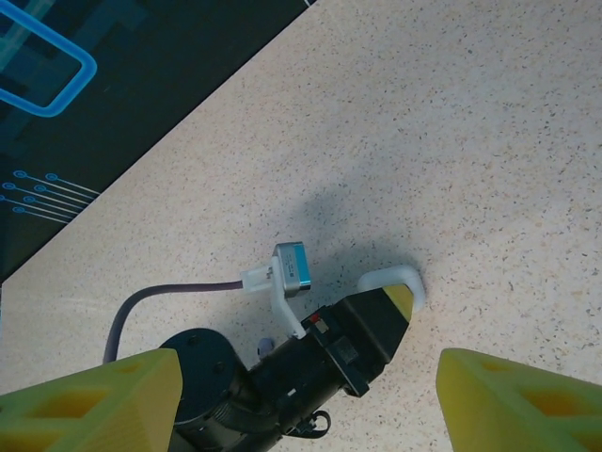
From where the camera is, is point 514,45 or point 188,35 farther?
point 188,35

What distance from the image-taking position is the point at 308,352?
0.269m

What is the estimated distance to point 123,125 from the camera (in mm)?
588

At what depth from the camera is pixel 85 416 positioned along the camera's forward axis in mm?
61

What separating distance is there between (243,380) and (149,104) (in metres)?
0.495

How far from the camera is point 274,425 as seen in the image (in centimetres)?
25.1

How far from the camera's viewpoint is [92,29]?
457mm

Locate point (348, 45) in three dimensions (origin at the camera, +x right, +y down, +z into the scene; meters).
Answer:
(0.059, -0.233, 0.464)

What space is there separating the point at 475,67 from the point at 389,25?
0.414 feet

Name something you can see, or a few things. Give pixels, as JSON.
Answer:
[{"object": "purple cable", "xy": [179, 291]}]

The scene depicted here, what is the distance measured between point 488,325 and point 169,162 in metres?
0.512

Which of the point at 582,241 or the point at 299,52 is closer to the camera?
the point at 582,241

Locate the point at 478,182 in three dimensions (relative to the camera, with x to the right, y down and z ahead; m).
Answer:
(0.165, -0.045, 0.343)

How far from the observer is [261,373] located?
0.261 meters

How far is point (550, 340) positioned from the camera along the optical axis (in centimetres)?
28.6

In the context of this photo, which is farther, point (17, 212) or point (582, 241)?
point (17, 212)

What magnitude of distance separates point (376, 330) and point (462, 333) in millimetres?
94

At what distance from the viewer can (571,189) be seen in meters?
0.303
